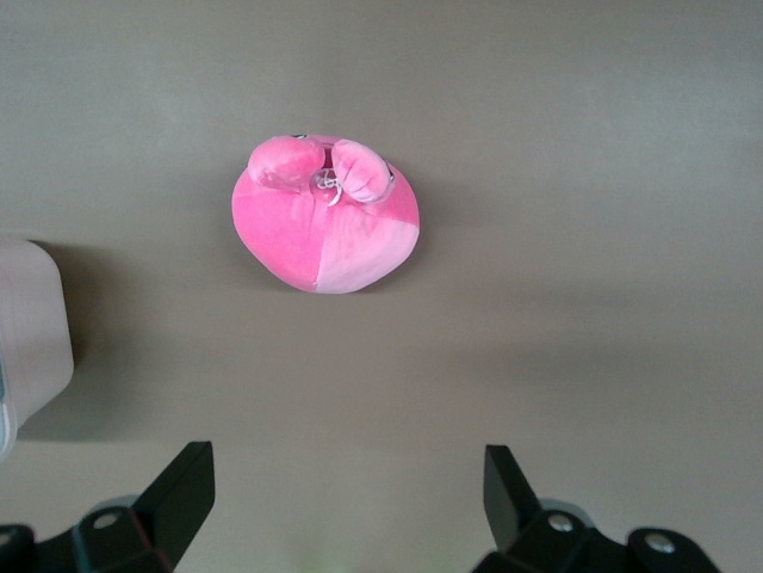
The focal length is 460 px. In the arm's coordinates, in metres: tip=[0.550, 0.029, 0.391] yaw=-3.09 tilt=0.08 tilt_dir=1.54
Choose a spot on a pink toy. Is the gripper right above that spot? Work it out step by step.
Pink toy: pixel (327, 214)
Where the gripper would land: (374, 273)
Gap right in the image ≈ -0.035 m
Gap up in the image ≈ 0.076 m
Image right, in the arm's axes = (cos(yaw), sin(yaw)) = (cos(-3.09), sin(-3.09)) = (-0.999, -0.052)
Image up, in the arm's axes = (-sin(yaw), cos(yaw)) = (0.052, -0.999)
Move = gap right × image right + gap up × image up = -0.035 × (-0.999, -0.052) + 0.076 × (0.052, -0.999) = (0.039, -0.074) m
Target = tip + move = (0.550, 0.029) + (0.039, -0.074) = (0.589, -0.045) m
Distance to move = √(0.039² + (-0.074)²) = 0.084 m
Lined up (within 0.02 m)? 0.084 ≥ 0.02, so no
